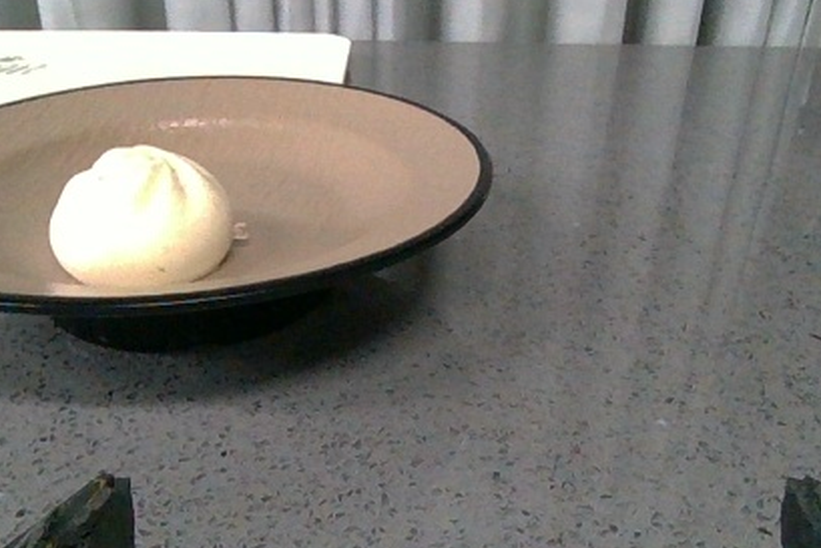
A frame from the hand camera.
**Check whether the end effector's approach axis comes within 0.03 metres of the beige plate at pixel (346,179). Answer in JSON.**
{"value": false}

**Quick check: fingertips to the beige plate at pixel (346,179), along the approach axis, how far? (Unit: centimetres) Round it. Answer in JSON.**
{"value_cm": 23}

